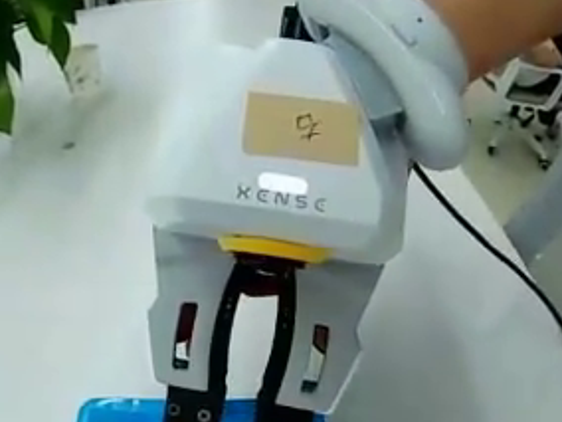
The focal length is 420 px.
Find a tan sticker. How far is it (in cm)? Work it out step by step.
Position in the image: (285, 127)
Edges: (244, 122), (358, 135)
Apparent span = sqrt((358 - 244)^2 + (135 - 122)^2) = 115 px
Physical span: about 2.5 cm
Distance = focal length * physical span / apparent span = 420 * 2.5 / 115 = 9.1 cm
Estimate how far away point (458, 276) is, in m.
0.31
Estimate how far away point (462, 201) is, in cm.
38.5
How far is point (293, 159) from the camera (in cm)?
8.5
